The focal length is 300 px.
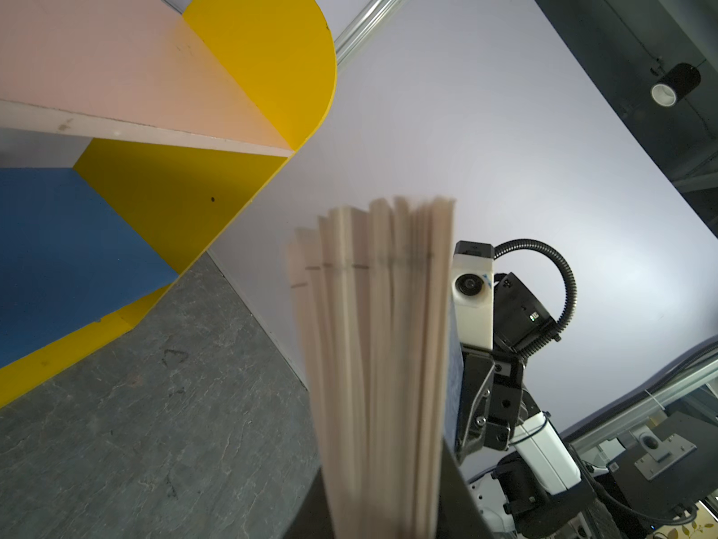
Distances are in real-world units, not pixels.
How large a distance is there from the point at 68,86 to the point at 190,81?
0.15 meters

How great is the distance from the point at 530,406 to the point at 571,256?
0.48 m

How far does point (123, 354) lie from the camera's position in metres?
0.51

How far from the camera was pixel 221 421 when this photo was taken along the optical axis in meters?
0.56

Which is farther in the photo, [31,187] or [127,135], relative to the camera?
[31,187]

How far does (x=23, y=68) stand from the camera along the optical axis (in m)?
0.14

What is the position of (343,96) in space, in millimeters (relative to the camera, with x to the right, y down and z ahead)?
(-33, -396, 738)

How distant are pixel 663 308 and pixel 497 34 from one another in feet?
2.29

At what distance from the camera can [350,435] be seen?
6.5 cm

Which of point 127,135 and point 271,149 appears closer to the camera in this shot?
point 127,135

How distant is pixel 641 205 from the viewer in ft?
2.06

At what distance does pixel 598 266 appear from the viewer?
0.67m

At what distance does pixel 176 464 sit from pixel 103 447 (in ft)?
0.31

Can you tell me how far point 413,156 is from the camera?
0.72 meters

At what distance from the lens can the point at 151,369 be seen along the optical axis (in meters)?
0.53

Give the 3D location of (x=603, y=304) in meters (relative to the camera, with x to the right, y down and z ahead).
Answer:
(0.583, 0.078, 0.677)

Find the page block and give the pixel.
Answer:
(379, 349)

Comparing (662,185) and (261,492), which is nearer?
(261,492)
